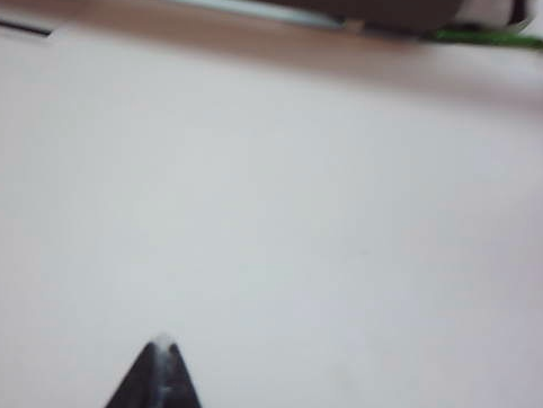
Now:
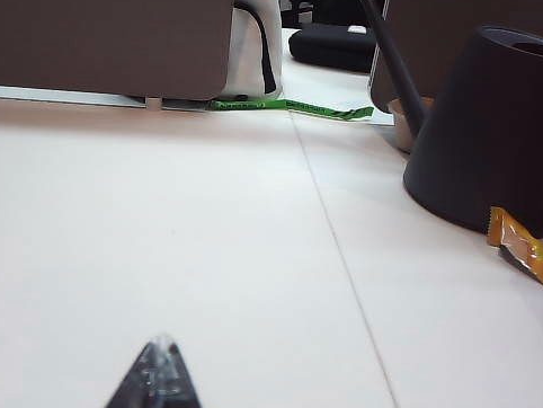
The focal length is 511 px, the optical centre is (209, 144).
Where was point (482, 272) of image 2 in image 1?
out of view
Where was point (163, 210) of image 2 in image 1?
[356, 208]
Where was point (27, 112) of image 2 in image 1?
[206, 26]
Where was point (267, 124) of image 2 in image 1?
[505, 75]
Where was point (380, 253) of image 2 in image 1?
out of view
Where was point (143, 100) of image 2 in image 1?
[341, 21]
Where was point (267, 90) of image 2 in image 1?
[512, 21]
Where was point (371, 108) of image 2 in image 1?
out of view
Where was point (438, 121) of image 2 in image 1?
out of view
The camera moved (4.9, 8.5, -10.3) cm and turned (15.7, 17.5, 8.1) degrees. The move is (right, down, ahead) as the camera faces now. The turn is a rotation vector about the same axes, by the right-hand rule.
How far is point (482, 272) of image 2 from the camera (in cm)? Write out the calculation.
Match in image 1: out of view, so can't triangulate
Depth by eye ≈ 42.9 cm
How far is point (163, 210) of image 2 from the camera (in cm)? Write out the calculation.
Match in image 1: (356, 208)
Lens distortion: small
With the camera's turn undone = (356, 208) rotated by (-15.7, -17.5, -8.1) degrees = (218, 342)
Disparity in y = 342 - 210 = 132 px
Pixels from centre = 342 - 144 = 198 px
Depth = (focal length · move down - pixels from centre · move ahead) / disparity = (511 · 8.5 - 198 · (-10.3)) / 132 = (4343.5 - (-2039.4)) / 132 = 6382.9 / 132 = 48.4 cm
